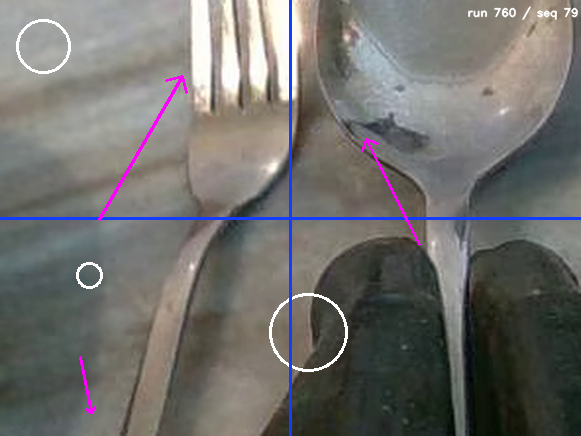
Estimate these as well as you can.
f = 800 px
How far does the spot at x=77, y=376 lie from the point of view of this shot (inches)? 5.1 inches
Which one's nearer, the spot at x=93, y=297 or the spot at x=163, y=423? The spot at x=163, y=423
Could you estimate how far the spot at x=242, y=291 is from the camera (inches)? 5.0 inches
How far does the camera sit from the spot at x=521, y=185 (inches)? 4.7 inches
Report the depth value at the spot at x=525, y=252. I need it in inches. 4.0 inches
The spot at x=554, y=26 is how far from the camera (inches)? 4.8 inches
